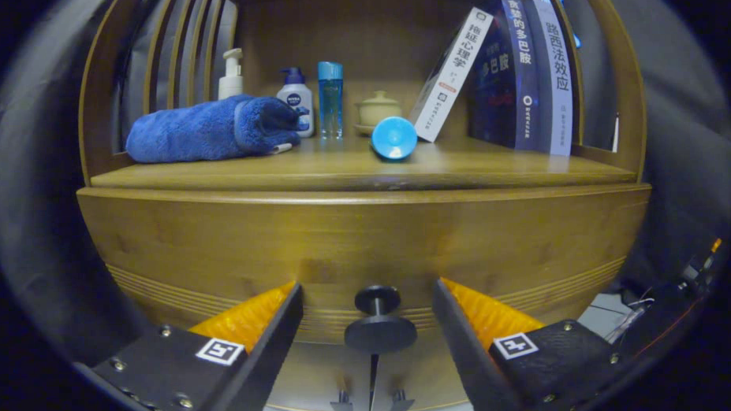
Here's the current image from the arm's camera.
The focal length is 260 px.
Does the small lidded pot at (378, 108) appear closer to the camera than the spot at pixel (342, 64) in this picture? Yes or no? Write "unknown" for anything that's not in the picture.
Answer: yes
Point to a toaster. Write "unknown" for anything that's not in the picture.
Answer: unknown
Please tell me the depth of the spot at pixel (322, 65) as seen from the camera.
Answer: 33.8 centimetres
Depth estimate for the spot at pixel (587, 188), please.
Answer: 14.1 centimetres
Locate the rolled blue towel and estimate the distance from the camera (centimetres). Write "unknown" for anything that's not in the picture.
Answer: (208, 129), 17.6 centimetres
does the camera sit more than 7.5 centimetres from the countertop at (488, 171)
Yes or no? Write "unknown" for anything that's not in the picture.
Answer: yes
